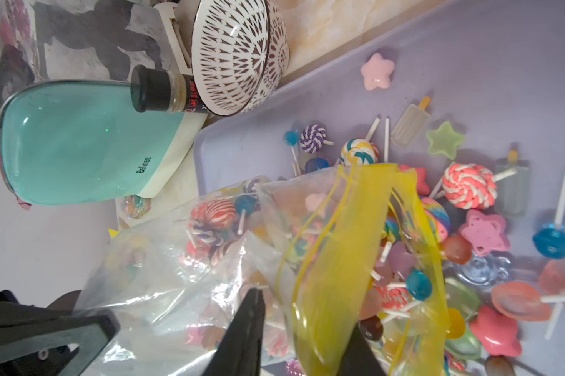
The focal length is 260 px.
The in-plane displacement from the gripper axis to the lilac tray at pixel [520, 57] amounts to 13 centimeters to the right and 7 centimeters up.
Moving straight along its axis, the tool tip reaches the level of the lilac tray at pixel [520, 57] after 9 centimeters.
